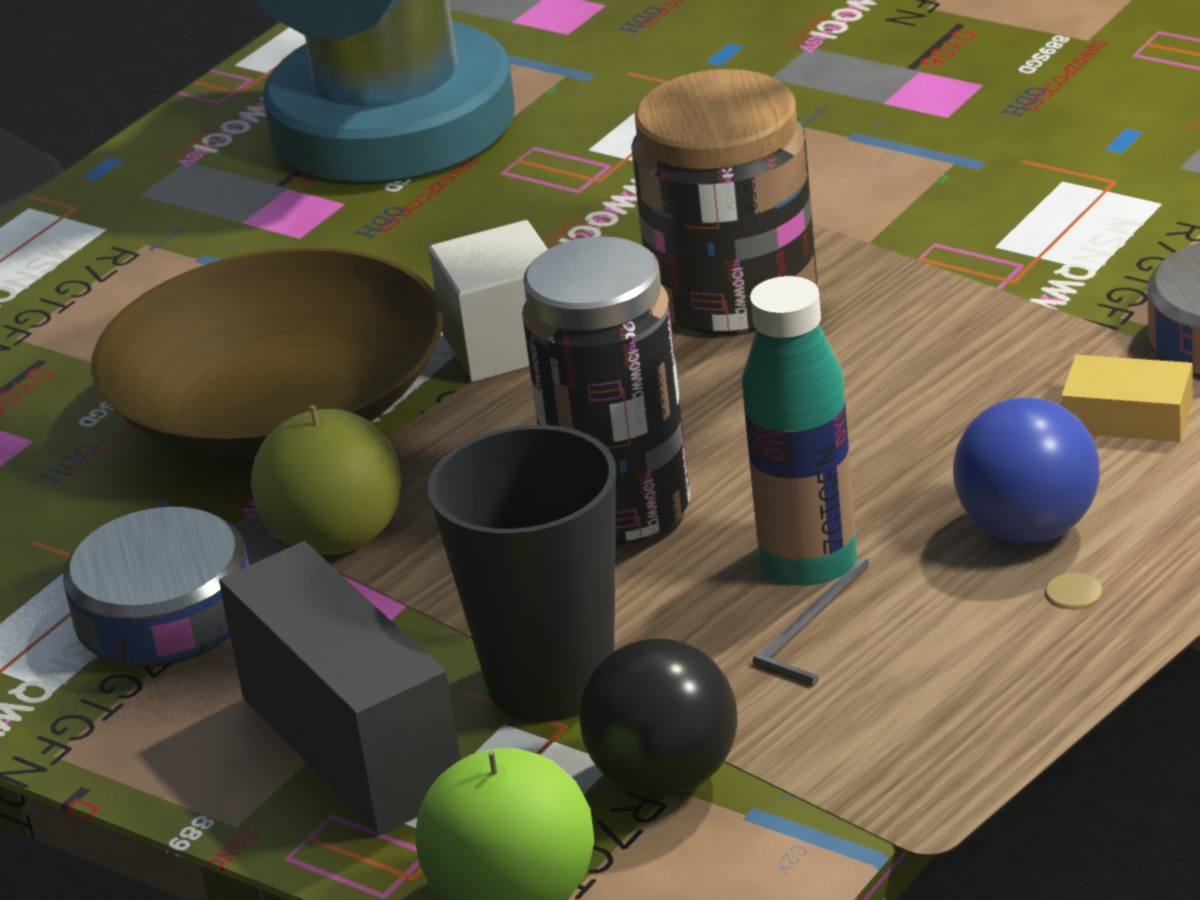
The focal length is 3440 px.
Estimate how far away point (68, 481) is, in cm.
171.3
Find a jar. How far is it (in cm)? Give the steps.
Pixel: (611, 370)
Edges: (585, 238), (627, 542)
Apparent size = √((627 − 585)² + (542 − 238)²) = 307 px
Real size ≈ 14.4 cm
Distance = focal length × real size / apparent size = 3440 × 14.4 / 307 = 161.4 cm
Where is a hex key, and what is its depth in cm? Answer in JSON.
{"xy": [800, 623], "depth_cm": 154.4}
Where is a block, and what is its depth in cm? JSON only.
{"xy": [1130, 397], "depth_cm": 163.4}
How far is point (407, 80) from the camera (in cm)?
192.9
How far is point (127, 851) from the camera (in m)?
1.486
